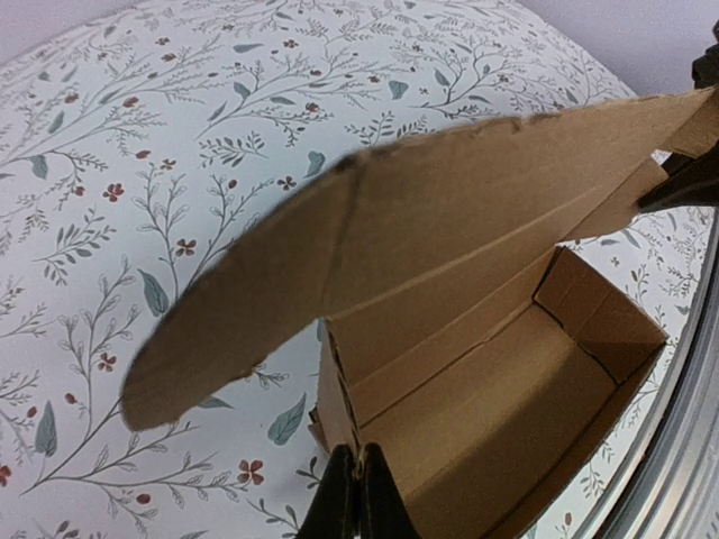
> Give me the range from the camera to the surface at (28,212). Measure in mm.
217 millimetres
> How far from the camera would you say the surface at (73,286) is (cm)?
20.0 centimetres
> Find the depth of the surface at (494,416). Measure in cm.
19.4 centimetres
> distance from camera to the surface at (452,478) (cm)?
17.5 centimetres
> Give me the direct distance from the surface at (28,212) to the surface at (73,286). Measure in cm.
8.8 centimetres
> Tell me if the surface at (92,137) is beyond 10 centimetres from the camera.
yes
